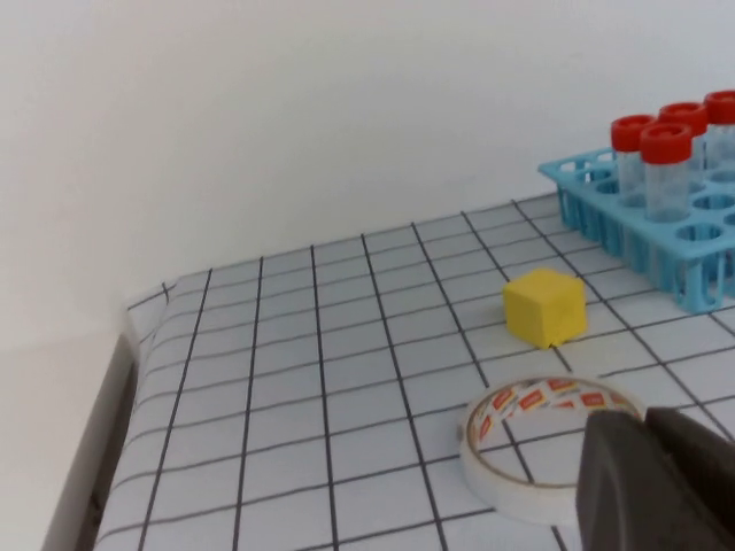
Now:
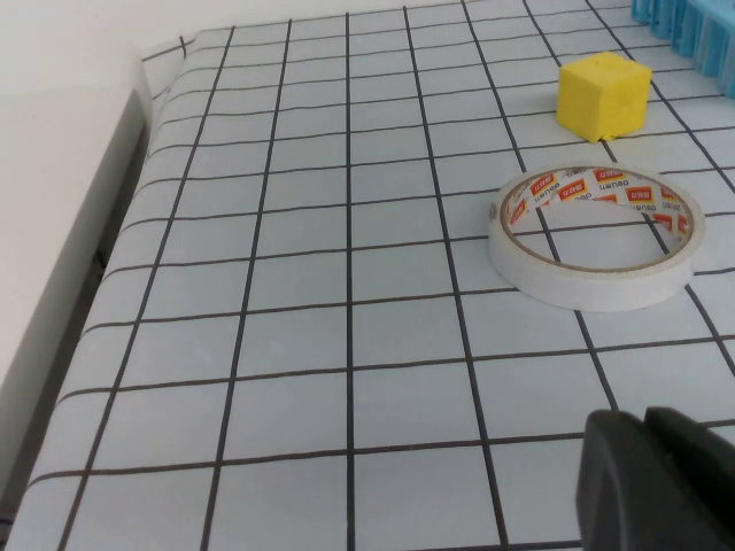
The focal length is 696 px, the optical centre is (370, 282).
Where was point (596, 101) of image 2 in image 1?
[539, 314]
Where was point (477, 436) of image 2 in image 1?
out of view
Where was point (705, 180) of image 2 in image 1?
[650, 378]
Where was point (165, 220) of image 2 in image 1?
[154, 474]
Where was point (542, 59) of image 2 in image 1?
[489, 271]
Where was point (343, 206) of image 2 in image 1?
[322, 437]
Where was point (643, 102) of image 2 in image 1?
[582, 309]
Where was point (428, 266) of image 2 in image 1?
[408, 493]
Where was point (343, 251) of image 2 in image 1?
[326, 487]
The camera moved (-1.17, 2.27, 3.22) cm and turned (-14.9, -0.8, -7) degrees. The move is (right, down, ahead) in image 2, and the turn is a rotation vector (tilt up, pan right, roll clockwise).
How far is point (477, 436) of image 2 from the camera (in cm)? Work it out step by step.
Match in image 1: out of view, so can't triangulate
Estimated depth ≈ 26.3 cm
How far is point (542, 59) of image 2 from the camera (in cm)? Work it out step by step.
Match in image 1: (489, 271)
Lens distortion: small
Corrected for the turn = (489, 271) rotated by (14.9, 0.8, 7) degrees = (515, 101)
Disparity in y = 101 - 59 = 42 px
Pixels from centre = 101 - 282 = -181 px
Depth = (focal length * move down - pixels from centre * move ahead) / disparity = (696 * 2.27 - (-181) * 3.22) / 42 = (1579.92 - (-582.82)) / 42 = 2162.74 / 42 = 51.5 cm
